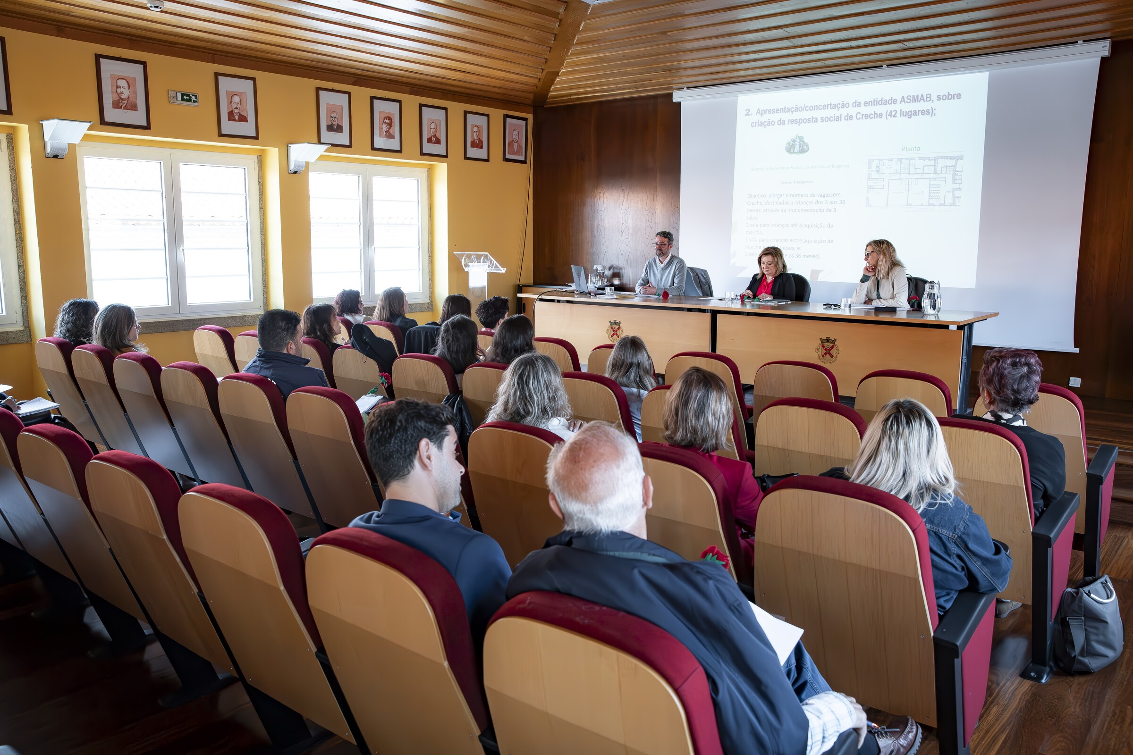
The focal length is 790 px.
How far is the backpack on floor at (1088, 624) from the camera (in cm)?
266.0
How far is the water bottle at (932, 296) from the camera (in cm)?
609.0
